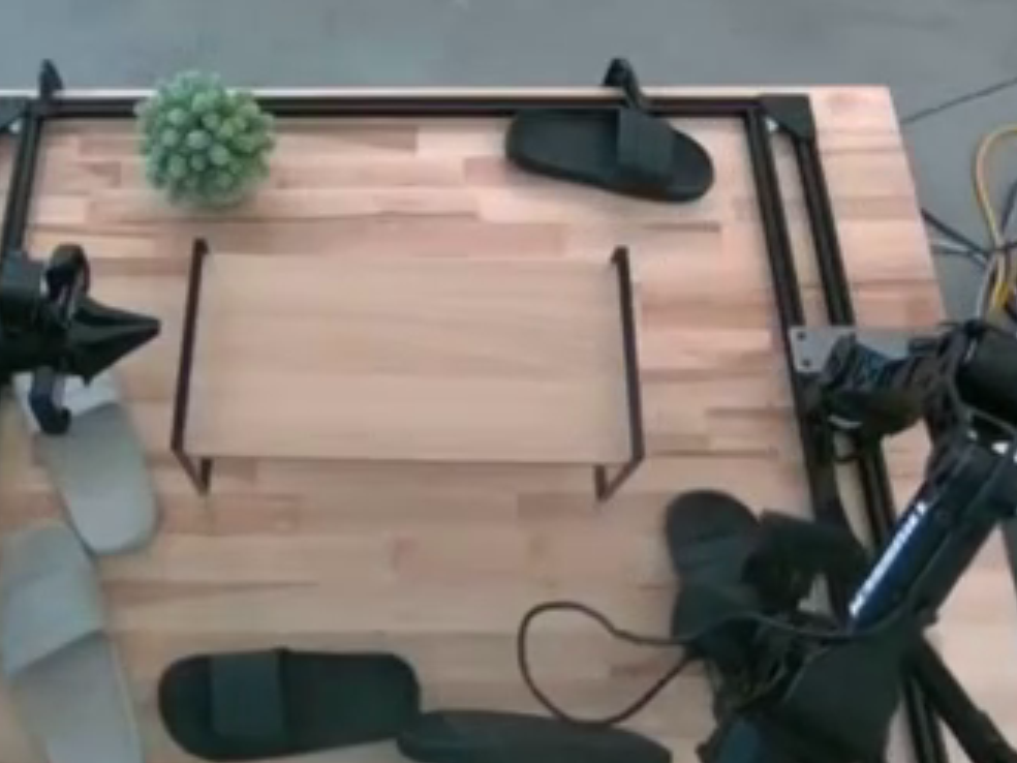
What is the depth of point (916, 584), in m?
0.626
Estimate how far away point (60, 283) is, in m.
0.910
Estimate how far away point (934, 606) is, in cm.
62.3
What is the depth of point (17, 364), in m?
0.857
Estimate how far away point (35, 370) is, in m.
0.811
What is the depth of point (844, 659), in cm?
63.8
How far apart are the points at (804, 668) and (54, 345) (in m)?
0.618
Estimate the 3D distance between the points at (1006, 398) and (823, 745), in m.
0.257
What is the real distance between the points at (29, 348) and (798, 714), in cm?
64.7
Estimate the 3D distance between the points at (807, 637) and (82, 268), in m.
0.678
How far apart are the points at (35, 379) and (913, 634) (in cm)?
65.7
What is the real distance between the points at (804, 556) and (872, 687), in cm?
18.5
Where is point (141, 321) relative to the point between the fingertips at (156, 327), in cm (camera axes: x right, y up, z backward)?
-1.3, 0.6, 0.4
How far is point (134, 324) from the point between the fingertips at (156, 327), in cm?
1.9
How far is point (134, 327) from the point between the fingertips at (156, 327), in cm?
2.0
